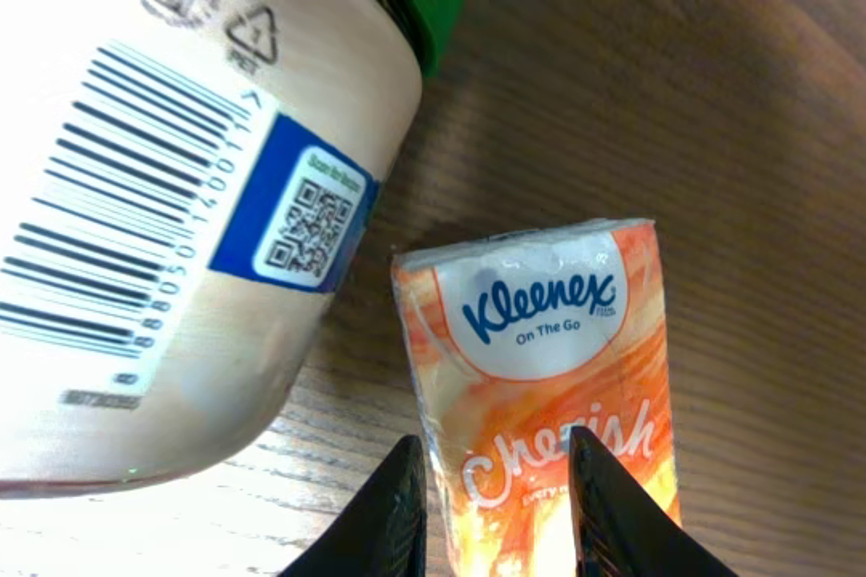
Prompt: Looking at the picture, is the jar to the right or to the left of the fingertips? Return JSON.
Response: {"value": "left"}

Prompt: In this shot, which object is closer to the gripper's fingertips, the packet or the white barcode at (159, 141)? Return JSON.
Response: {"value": "packet"}

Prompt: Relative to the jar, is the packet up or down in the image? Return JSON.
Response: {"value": "down"}

